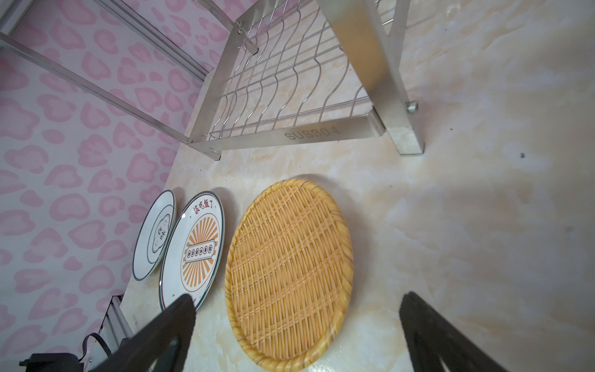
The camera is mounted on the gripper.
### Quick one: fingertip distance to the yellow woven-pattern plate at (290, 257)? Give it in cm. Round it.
From the end effector fingertips to the yellow woven-pattern plate at (290, 257) it is 14 cm.

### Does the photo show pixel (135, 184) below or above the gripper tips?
Pixel (135, 184) appears above the gripper tips in the photo.

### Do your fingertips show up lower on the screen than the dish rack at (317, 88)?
Yes.

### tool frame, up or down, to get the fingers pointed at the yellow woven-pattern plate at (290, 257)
To aim directly at the yellow woven-pattern plate at (290, 257), the end effector must shift, in its own frame, down.

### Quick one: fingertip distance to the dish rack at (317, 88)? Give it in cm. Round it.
From the end effector fingertips to the dish rack at (317, 88) it is 29 cm.

